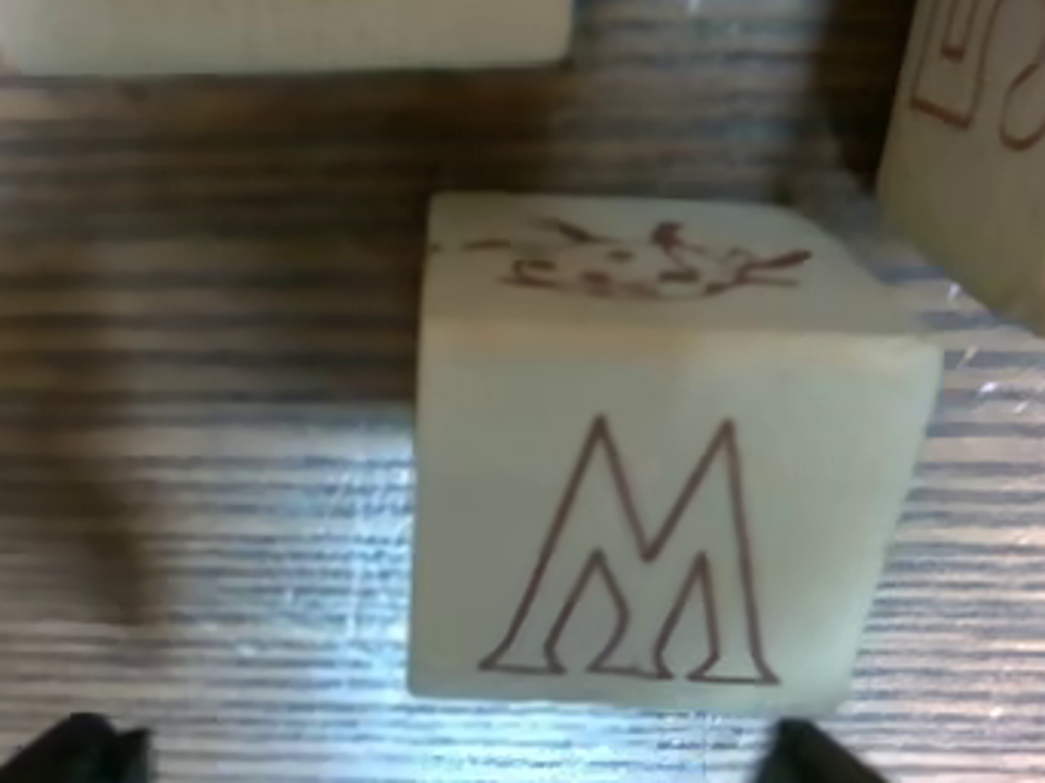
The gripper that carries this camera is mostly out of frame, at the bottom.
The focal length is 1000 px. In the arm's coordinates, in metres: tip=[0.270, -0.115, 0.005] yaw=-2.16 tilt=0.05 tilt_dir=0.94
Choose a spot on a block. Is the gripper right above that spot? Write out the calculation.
Block: pixel (679, 374)
Going straight down, the gripper lands at: (415, 672)
Gap right in the image ≈ 0.017 m
Gap up in the image ≈ 0.050 m
Image right, in the arm's axes = (cos(yaw), sin(yaw)) = (cos(-2.16), sin(-2.16)) = (-0.556, -0.831)
Image up, in the arm's axes = (-sin(yaw), cos(yaw)) = (0.831, -0.556)
Move = gap right × image right + gap up × image up = 0.017 × (-0.556, -0.831) + 0.050 × (0.831, -0.556) = (0.032, -0.042) m
Target = tip + move = (0.270, -0.115) + (0.032, -0.042) = (0.302, -0.157) m
Distance to move = √(0.032² + (-0.042)²) = 0.053 m
Lined up (within 0.02 m)? 0.053 ≥ 0.02, so no
